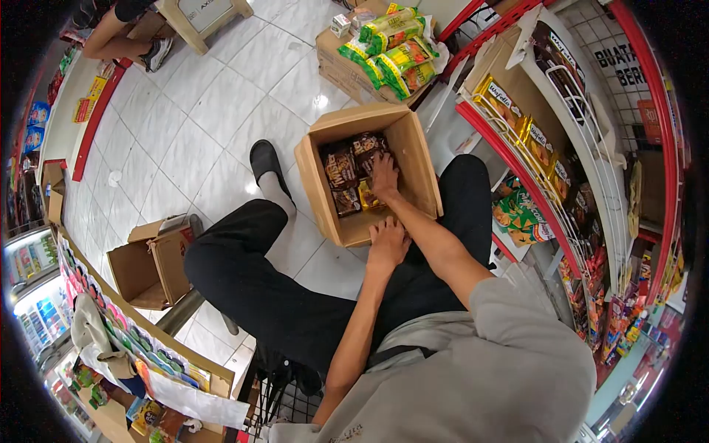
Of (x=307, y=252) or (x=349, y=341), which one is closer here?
(x=349, y=341)

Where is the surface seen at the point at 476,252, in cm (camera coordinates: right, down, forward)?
(30.7, 8.1, 49.7)

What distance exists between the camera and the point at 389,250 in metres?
0.465

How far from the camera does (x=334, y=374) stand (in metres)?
0.384

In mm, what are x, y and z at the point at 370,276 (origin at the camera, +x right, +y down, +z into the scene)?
(35, 109, 432)

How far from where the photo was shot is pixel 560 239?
1.646ft

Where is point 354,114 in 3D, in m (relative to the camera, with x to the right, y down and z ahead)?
(0.005, -0.247, 0.491)

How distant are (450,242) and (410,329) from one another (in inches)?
8.44

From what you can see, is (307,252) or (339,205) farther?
(307,252)

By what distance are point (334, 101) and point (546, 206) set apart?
2.845ft

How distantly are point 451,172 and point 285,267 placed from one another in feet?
2.515

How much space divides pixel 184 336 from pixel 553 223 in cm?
190.2

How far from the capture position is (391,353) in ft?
1.346

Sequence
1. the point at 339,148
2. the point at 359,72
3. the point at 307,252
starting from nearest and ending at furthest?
the point at 359,72 → the point at 339,148 → the point at 307,252

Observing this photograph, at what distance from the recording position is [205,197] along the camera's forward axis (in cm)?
88.5

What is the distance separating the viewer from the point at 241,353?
41.68 inches

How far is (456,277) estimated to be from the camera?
0.344 meters

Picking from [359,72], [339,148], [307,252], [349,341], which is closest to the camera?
[349,341]

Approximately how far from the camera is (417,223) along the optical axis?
476mm

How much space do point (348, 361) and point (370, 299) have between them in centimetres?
13.9

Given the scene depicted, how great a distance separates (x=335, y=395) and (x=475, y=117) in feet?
2.072

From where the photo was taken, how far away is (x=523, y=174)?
43.5 cm
